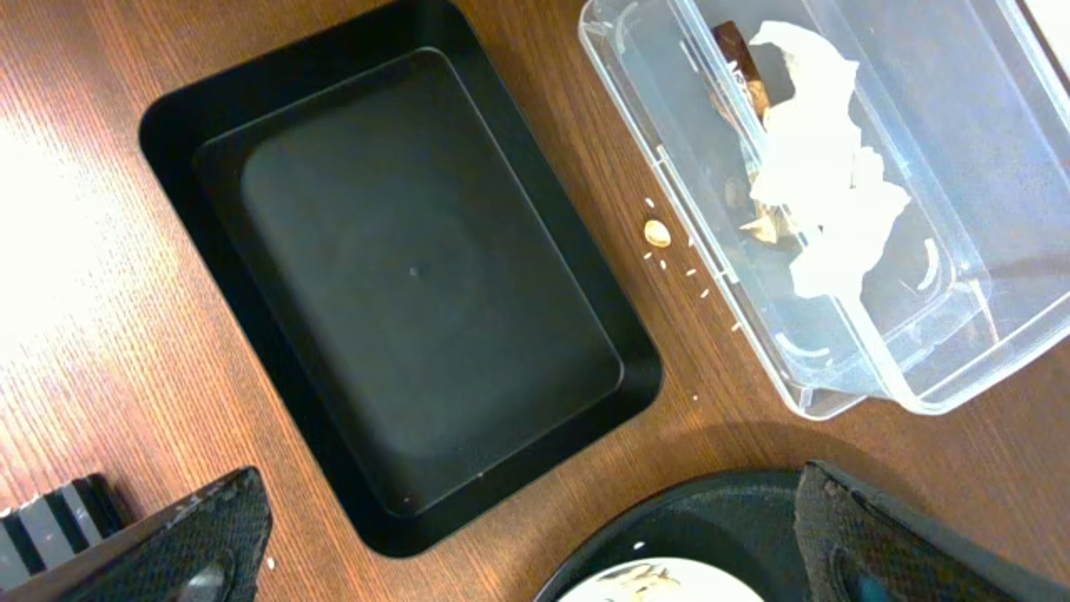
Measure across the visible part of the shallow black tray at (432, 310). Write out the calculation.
Real span ≈ 28.1 cm
Opposite edges: (284, 48), (529, 481)
Span in pixels = √((529 − 284)² + (481 − 48)²) = 498 px
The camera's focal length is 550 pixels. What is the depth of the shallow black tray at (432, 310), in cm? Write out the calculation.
Distance from the camera = focal length × real span ÷ span in pixels = 550 × 28.1 ÷ 498 = 31.0 cm
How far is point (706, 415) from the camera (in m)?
0.357
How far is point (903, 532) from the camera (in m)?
0.069
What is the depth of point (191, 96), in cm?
29.1
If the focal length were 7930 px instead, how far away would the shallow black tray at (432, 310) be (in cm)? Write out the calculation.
Distance from the camera = focal length × real span ÷ span in pixels = 7930 × 28.1 ÷ 498 = 447.5 cm
